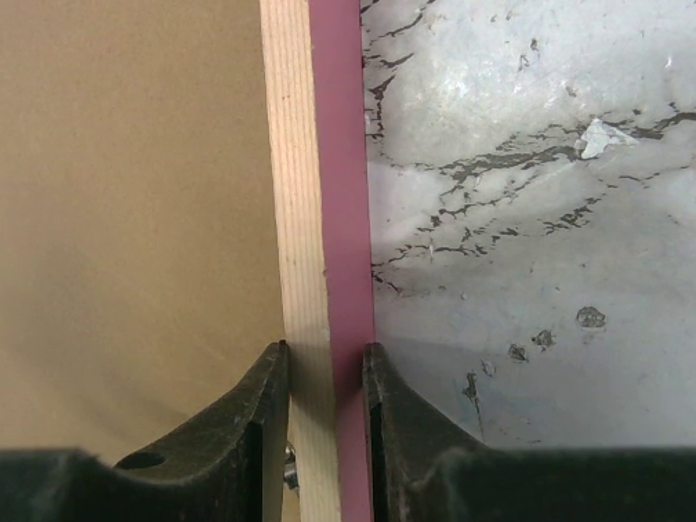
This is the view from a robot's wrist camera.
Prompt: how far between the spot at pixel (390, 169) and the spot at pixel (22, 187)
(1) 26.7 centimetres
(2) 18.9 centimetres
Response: 2

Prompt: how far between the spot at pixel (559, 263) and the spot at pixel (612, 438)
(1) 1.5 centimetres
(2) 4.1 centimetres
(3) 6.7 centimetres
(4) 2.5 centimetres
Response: 2

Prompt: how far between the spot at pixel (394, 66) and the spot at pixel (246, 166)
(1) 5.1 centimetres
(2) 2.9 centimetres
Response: 1

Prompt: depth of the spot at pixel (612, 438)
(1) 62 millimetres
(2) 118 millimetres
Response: 2

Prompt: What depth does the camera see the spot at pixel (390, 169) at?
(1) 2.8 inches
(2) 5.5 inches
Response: 2

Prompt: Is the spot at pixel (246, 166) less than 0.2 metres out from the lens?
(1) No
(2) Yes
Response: 2

